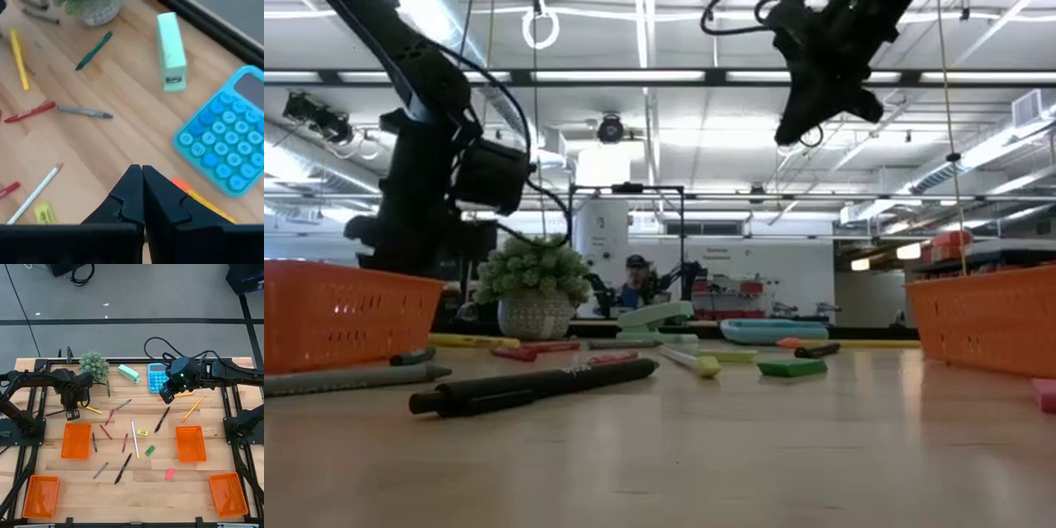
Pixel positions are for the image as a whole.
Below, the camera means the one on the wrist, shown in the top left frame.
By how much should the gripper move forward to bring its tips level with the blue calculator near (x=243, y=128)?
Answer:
0.187m.
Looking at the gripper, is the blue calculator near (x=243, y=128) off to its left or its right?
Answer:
I'm going with right.
